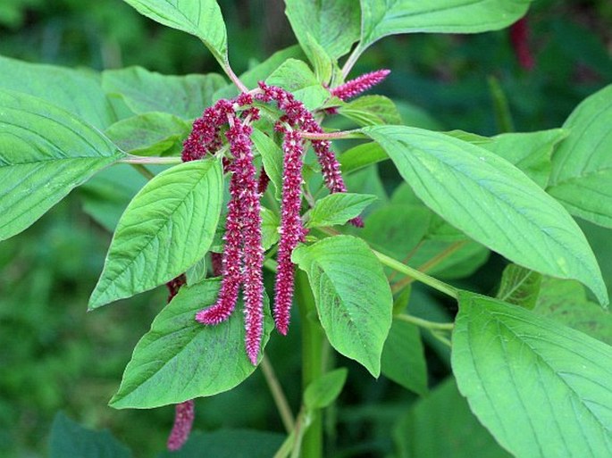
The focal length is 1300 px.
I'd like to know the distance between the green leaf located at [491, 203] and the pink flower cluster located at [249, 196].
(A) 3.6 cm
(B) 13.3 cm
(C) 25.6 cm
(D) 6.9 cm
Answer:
B
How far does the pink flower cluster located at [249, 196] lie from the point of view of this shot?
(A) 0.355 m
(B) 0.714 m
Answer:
B
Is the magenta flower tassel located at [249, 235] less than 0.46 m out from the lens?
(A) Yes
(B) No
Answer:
B
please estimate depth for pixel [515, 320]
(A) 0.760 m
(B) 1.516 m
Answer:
A
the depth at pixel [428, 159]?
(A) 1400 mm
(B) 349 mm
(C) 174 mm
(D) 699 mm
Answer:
D
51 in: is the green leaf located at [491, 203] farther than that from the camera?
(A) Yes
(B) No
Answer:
B
